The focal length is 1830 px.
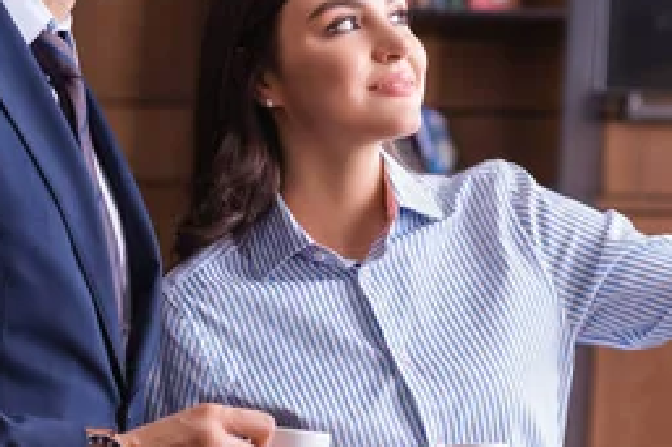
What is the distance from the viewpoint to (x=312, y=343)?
73.0 inches

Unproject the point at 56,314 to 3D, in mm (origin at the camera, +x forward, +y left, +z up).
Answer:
(1362, 204, -66)

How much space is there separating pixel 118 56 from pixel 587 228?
3.35 m

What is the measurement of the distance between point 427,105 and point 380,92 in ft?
9.34

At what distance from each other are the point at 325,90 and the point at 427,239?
20cm

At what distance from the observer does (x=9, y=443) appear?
4.14 ft

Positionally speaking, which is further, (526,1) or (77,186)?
(526,1)

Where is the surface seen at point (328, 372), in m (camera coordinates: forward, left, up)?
(1.83, 0.01, -0.15)

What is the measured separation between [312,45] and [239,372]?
0.40 metres

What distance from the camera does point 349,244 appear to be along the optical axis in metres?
1.97

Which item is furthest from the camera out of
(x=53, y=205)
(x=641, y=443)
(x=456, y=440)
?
(x=641, y=443)

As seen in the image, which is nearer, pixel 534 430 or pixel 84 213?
pixel 84 213

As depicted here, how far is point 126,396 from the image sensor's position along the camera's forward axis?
145cm

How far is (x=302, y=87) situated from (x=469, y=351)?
0.37 meters

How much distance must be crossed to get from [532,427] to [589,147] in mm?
2762

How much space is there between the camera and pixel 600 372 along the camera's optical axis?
457 cm

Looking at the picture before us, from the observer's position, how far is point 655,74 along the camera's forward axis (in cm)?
457

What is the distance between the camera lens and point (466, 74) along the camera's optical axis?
4.81 meters

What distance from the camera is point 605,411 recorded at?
456cm

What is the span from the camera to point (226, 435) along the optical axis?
4.32 ft

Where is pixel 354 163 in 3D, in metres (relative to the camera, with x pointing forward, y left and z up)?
(2.02, -0.02, 0.07)

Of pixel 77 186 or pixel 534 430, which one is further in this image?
pixel 534 430

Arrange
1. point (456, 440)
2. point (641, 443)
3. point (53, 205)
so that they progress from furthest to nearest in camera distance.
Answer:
point (641, 443)
point (456, 440)
point (53, 205)
